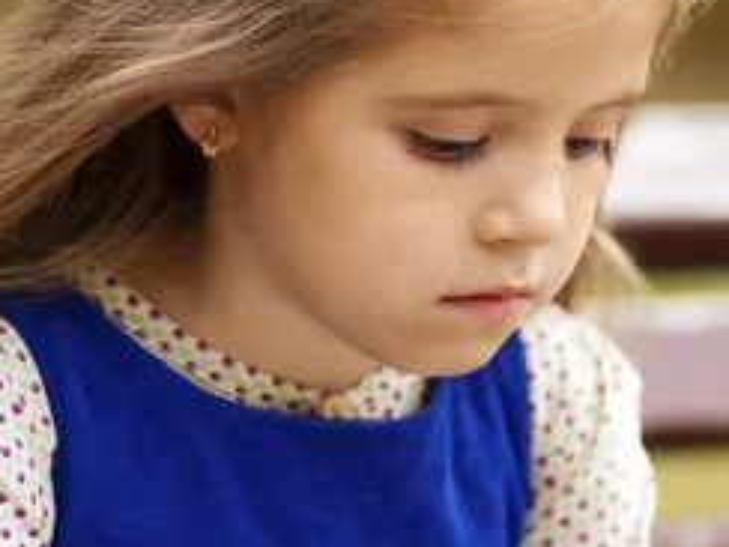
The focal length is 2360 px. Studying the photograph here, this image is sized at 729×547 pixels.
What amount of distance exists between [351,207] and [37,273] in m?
0.29

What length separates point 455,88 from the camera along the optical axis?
1.64 metres

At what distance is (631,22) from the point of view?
1682 millimetres

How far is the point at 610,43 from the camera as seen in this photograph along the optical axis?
167 centimetres

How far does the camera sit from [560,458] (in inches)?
79.3

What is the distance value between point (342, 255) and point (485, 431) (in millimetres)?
356

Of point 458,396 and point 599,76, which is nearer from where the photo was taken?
point 599,76

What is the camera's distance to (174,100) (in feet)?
5.68

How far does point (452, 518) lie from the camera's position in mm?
1931

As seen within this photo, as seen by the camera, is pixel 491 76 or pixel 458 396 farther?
pixel 458 396

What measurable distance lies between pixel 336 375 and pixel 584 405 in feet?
0.81

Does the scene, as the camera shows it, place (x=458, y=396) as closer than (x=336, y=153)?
No

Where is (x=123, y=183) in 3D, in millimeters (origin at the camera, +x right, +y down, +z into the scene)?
(-192, -72, 1882)

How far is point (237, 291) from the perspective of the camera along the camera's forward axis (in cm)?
186

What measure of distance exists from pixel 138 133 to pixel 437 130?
13.0 inches

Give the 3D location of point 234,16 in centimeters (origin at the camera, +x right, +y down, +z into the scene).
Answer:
(-9, -18, 166)

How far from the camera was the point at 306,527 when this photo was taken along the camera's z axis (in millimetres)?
1866

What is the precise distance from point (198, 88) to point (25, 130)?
0.16 m

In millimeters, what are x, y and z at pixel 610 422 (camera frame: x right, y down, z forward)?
(209, 127, 2029)

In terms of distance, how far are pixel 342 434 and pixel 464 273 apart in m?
0.26

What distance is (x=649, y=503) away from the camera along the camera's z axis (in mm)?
2073
